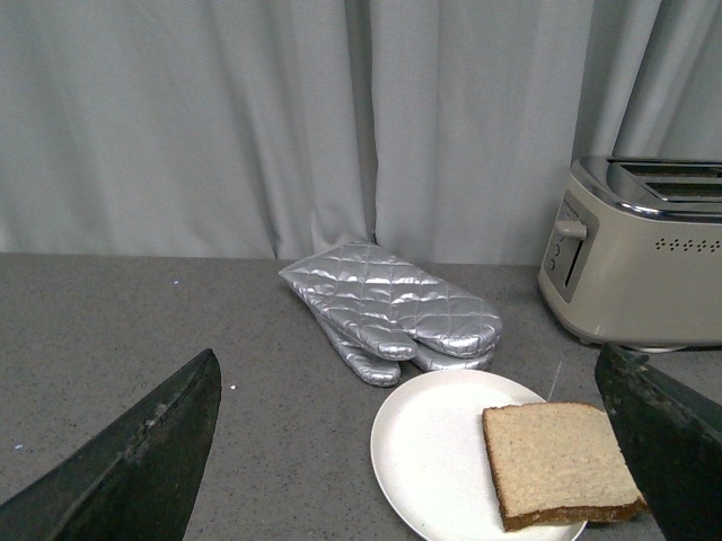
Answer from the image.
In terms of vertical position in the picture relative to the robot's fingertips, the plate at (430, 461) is further down.
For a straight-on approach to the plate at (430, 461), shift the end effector 2.1 inches to the right and 10.9 inches down.
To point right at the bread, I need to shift 6.2 inches to the right and 10.2 inches down.
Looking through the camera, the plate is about 15.8 inches away.
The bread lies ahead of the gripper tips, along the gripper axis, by 6.4 inches.
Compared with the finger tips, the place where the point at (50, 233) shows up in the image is higher.
